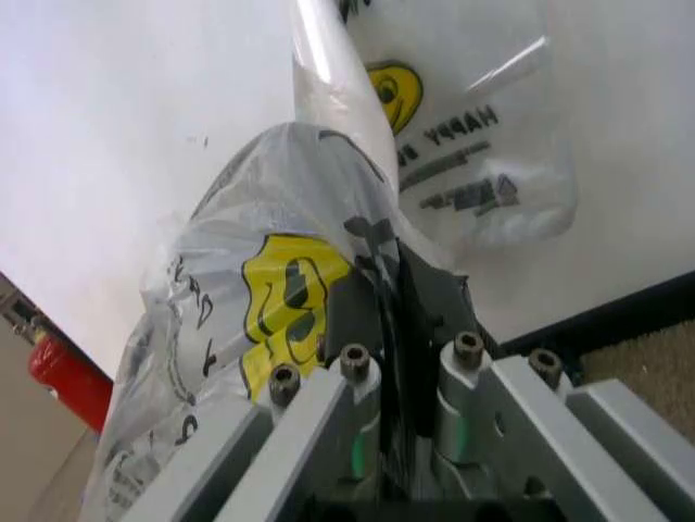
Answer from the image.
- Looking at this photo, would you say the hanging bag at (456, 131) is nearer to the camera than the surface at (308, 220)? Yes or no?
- no
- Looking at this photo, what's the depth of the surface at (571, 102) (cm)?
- It's roughly 34.5 centimeters from the lens.
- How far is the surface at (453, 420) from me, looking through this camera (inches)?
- 3.5 inches, roughly.
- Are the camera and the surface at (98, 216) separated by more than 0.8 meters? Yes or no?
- no
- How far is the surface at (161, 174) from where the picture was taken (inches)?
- Approximately 19.5 inches.
